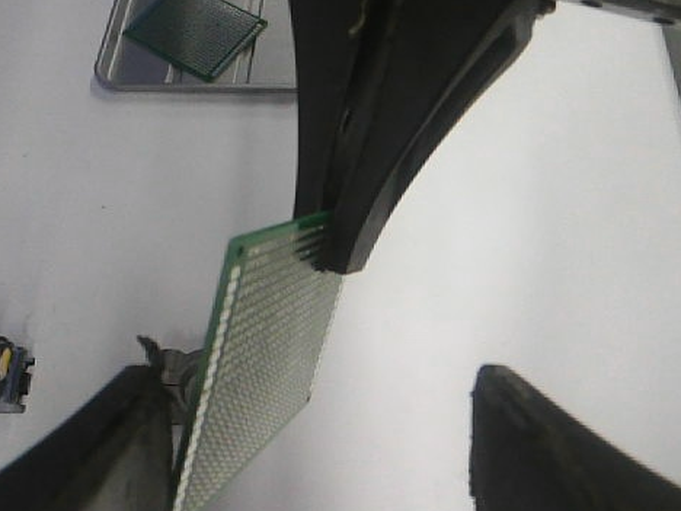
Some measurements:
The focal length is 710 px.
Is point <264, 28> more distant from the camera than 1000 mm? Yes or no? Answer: No.
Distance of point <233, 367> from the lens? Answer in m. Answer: Point <233, 367> sits about 0.133 m away.
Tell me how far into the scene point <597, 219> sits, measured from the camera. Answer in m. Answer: 0.389 m, roughly.
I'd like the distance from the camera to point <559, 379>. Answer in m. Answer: It's roughly 0.351 m from the lens.
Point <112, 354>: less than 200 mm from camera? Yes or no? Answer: No.
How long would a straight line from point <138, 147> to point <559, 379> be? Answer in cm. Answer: About 27.5 cm apart.
